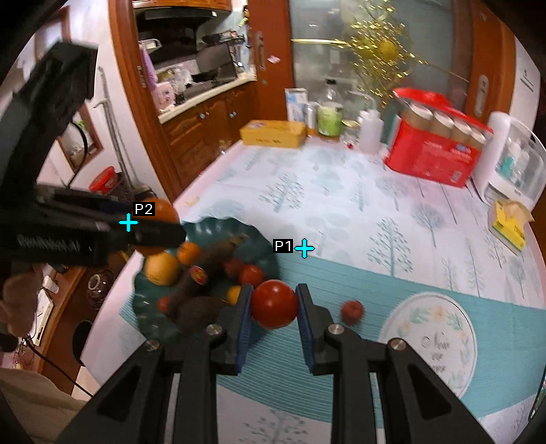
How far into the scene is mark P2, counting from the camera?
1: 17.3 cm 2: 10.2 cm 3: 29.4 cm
2
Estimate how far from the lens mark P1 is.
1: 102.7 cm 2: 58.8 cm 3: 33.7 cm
3
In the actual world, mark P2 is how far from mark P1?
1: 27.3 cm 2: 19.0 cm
1
